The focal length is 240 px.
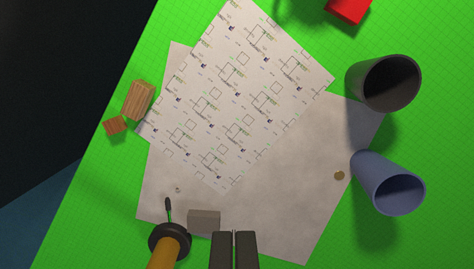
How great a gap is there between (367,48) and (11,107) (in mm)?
918

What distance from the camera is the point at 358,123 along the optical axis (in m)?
0.415

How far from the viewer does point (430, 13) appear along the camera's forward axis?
35.8 centimetres

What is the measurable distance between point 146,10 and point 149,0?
4.8 cm

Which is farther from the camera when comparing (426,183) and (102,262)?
(102,262)

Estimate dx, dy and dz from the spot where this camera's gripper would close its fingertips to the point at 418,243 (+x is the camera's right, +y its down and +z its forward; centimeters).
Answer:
(37.6, 16.7, 35.6)

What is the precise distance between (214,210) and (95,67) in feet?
2.760

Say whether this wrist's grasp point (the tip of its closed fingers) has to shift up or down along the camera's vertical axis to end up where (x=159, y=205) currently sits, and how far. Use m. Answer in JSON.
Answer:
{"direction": "down", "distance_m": 0.085}

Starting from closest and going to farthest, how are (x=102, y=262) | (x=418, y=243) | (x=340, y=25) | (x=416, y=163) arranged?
(x=340, y=25) < (x=416, y=163) < (x=418, y=243) < (x=102, y=262)

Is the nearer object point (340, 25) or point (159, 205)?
point (340, 25)

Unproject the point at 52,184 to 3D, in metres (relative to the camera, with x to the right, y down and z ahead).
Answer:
(-1.206, 0.328, 1.566)

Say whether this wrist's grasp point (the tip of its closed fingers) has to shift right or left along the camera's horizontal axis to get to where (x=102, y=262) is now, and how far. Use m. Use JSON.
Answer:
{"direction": "left", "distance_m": 0.307}

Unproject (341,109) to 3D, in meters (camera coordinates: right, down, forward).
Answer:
(0.179, -0.043, 0.409)

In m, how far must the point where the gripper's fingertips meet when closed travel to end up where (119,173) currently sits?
0.405

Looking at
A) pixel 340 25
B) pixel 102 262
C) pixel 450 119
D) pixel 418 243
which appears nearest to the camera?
pixel 340 25

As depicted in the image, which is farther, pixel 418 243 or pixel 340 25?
pixel 418 243

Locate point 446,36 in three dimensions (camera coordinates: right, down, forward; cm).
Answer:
(32.1, -15.1, 36.7)

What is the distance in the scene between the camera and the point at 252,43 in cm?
38.1

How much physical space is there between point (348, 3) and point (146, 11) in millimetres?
1023

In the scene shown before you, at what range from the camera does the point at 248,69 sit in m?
0.394

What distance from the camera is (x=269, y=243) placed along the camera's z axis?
0.508 m

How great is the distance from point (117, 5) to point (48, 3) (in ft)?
0.994

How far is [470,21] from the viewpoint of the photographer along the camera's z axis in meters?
0.359

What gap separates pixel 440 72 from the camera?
384mm

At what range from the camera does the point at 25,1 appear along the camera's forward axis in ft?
1.798

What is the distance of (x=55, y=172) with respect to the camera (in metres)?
1.207

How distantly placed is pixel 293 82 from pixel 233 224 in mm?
308
